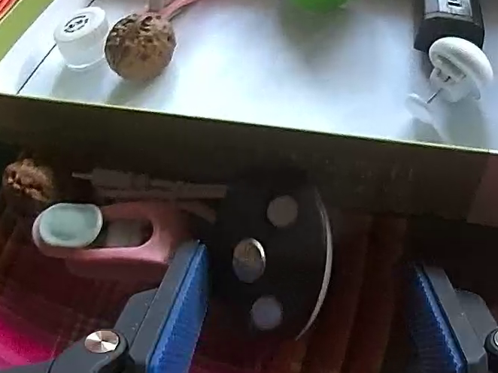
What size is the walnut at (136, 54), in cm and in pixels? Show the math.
Real size ≈ 2.9 cm
Opposite edges: (128, 79), (151, 12)
Apparent size = √((151 − 128)² + (79 − 12)²) = 71 px
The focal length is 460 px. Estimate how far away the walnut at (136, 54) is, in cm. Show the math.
Depth = focal length × real size / apparent size = 460 × 2.9 / 71 = 18.8 cm
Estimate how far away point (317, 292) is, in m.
0.11
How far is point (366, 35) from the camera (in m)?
0.19
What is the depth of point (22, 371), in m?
0.07
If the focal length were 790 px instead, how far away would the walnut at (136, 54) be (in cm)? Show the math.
Depth = focal length × real size / apparent size = 790 × 2.9 / 71 = 32.3 cm
